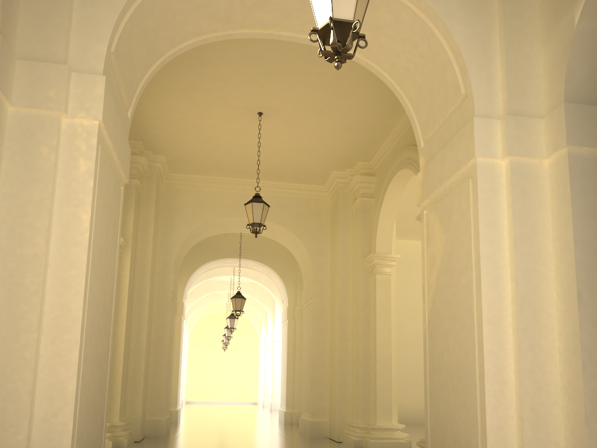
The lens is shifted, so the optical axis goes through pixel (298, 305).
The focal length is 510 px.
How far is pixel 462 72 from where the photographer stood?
5327mm

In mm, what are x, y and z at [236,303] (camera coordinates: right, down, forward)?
(-1901, -58, 15784)

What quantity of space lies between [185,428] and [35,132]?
1171 cm

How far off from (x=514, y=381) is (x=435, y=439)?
131cm

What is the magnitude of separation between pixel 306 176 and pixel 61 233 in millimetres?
9437

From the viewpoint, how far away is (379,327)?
11.4m

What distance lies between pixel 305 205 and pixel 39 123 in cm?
976

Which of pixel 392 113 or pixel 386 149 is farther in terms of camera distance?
pixel 386 149

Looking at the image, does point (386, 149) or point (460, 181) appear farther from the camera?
point (386, 149)

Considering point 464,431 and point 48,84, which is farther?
point 464,431

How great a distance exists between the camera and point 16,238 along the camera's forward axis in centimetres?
416

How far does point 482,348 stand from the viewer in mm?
4828

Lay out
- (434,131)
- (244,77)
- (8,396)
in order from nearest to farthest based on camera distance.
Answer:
(8,396)
(434,131)
(244,77)

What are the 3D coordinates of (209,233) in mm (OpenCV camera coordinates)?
(-2491, -2012, 14302)

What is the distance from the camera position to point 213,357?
1534 inches

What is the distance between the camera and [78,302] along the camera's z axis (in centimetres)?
427

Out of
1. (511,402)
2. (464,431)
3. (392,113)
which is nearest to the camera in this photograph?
(511,402)

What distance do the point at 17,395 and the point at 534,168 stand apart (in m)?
5.11

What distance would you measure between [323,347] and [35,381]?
31.4ft

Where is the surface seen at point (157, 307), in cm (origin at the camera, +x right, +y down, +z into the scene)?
(-350, 5, 1269)

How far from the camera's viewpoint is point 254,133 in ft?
35.8

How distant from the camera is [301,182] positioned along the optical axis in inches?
532

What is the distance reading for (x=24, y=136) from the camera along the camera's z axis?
4295 mm
